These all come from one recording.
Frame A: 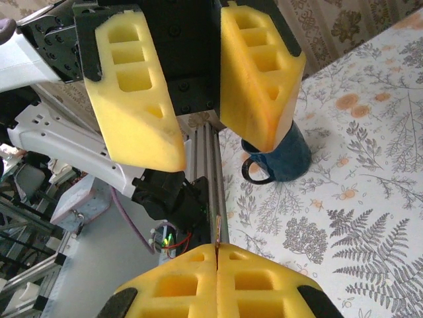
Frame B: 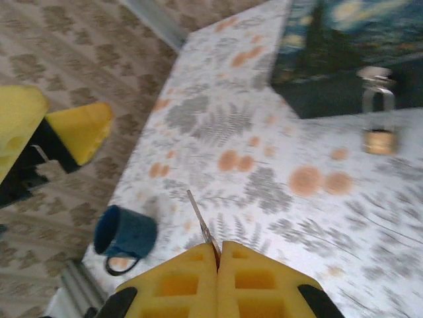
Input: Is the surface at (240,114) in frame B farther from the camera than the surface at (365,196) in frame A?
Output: yes
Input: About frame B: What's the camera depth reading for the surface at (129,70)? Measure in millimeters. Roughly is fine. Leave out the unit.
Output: 762
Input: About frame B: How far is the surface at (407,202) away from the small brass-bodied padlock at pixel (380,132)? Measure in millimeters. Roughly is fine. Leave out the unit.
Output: 75
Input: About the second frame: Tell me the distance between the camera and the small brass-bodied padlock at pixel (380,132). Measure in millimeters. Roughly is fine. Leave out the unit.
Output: 272
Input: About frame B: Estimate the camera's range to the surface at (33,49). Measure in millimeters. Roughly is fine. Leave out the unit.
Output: 603
